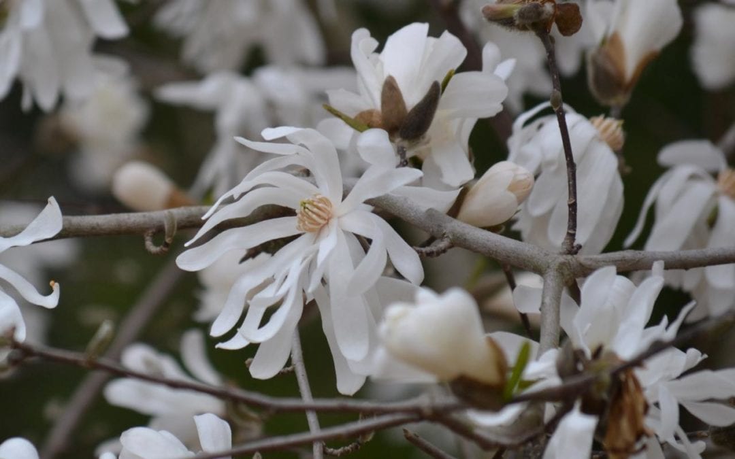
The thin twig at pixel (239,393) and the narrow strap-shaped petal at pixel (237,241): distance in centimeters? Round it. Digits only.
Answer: 8
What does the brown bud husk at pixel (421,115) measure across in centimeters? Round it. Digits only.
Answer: 1
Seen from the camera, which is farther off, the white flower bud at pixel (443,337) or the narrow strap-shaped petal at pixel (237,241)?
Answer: narrow strap-shaped petal
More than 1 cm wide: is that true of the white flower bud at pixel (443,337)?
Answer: yes
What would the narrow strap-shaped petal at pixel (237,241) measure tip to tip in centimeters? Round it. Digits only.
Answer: 5
